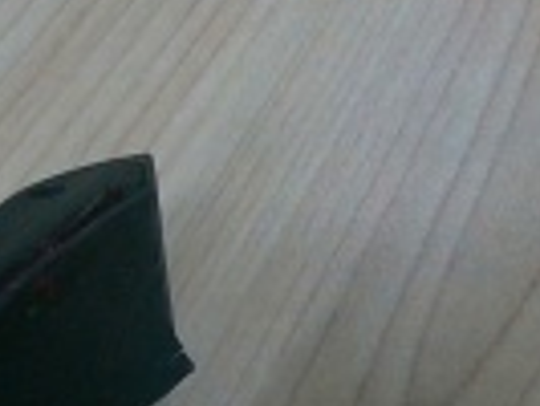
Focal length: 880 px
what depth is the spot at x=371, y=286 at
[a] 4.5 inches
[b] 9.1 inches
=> a
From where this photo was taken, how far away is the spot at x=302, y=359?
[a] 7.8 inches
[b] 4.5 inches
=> b
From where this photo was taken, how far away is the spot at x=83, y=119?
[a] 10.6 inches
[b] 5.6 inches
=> b
